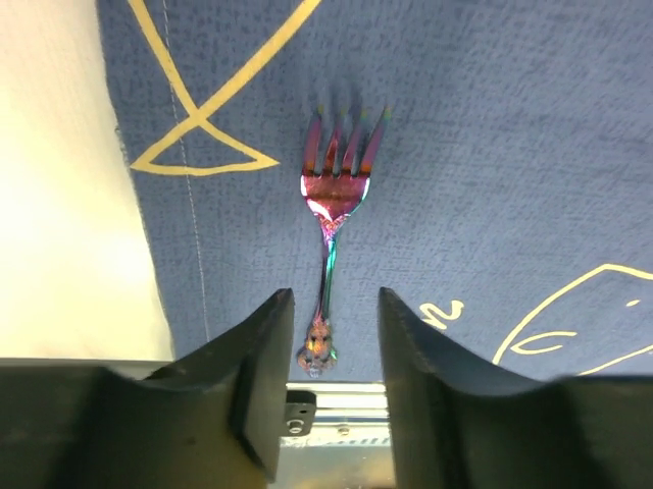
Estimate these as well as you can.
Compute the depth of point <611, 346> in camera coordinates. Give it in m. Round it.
0.27
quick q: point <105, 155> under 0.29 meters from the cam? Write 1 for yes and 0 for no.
1
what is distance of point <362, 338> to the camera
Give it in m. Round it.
0.24
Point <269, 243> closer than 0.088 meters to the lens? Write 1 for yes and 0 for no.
0
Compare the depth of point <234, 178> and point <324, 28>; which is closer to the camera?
point <324, 28>
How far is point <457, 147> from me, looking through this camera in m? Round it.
0.14
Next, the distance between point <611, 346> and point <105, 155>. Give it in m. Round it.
0.31
